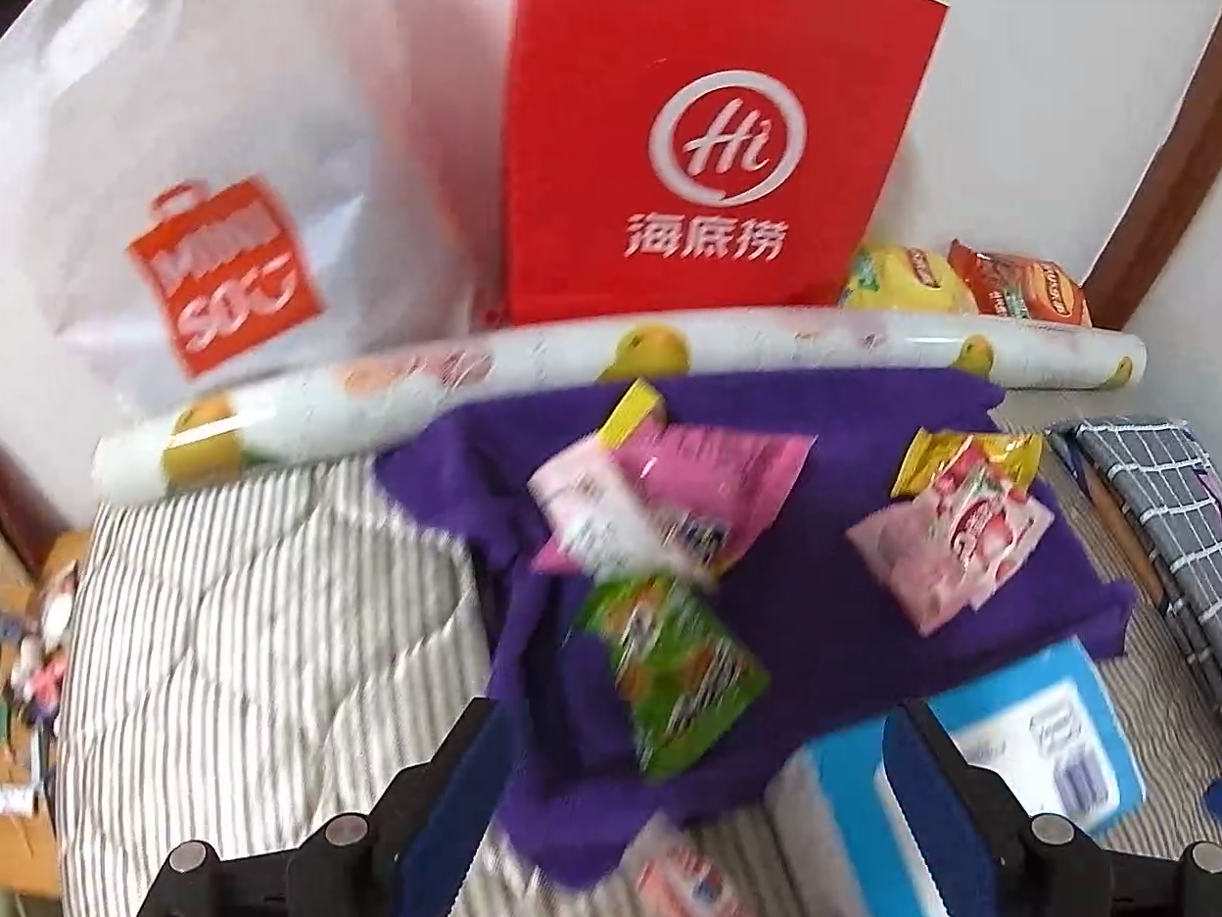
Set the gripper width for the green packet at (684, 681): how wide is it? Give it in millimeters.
49
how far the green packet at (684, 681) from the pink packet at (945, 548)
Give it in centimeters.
17.2
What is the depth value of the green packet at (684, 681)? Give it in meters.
0.216
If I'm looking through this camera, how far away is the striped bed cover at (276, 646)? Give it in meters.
0.228
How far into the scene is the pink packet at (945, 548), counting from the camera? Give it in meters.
0.305
